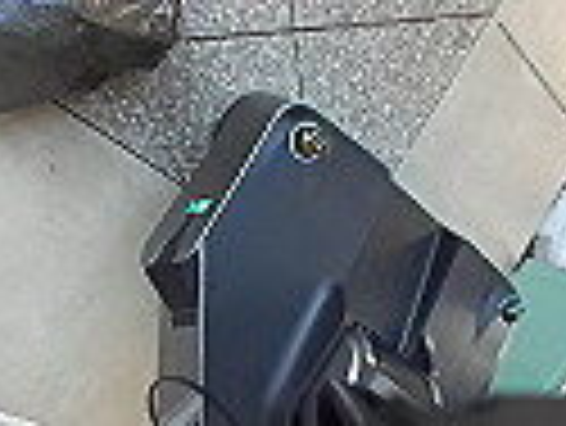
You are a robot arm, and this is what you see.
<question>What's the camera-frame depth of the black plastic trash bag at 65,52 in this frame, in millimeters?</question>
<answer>583</answer>
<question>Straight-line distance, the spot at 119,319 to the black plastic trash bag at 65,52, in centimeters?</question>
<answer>48.7</answer>
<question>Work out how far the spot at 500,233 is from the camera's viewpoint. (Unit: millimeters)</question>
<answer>1210</answer>
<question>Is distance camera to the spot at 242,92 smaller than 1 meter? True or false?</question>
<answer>True</answer>
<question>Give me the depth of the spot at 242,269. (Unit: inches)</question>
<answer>21.0</answer>
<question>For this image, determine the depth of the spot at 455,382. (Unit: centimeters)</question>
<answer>75.6</answer>
